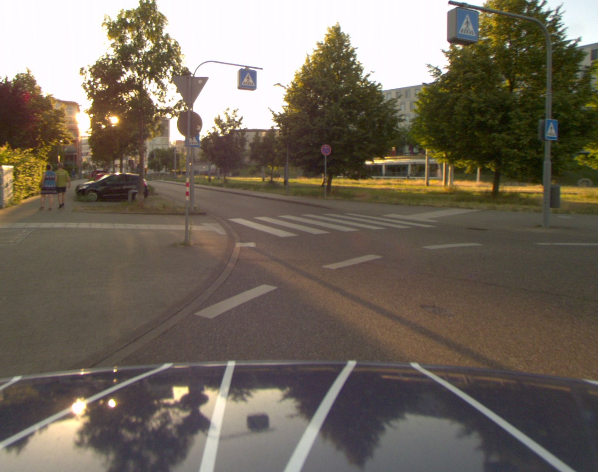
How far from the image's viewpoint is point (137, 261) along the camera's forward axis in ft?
20.6

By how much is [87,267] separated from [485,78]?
18.0 metres

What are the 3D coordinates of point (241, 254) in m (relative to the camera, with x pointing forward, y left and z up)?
(7.81, 1.31, -0.41)

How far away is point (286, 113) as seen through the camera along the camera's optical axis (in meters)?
24.2

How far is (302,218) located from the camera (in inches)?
552

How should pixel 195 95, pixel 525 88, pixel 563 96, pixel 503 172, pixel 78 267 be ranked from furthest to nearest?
1. pixel 525 88
2. pixel 503 172
3. pixel 563 96
4. pixel 195 95
5. pixel 78 267

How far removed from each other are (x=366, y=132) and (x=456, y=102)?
4.76 metres

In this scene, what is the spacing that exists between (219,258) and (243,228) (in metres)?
4.18

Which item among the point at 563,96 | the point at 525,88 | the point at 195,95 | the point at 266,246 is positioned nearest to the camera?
the point at 195,95

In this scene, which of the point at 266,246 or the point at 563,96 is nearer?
the point at 266,246

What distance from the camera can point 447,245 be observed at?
9459 mm

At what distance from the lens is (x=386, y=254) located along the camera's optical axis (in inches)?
326

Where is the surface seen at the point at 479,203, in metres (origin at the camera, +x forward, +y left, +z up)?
(19.63, -8.60, 1.77)

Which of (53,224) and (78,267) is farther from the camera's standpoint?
(53,224)

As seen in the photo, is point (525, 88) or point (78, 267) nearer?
point (78, 267)

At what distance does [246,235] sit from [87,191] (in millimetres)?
10438

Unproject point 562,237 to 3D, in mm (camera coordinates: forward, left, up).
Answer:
(11486, -7011, 82)

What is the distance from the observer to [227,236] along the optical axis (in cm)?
994

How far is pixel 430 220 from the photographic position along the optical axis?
569 inches

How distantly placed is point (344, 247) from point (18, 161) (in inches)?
566

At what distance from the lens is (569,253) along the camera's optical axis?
917cm

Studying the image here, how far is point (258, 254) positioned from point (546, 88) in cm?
1661

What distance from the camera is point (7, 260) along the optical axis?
17.5 feet
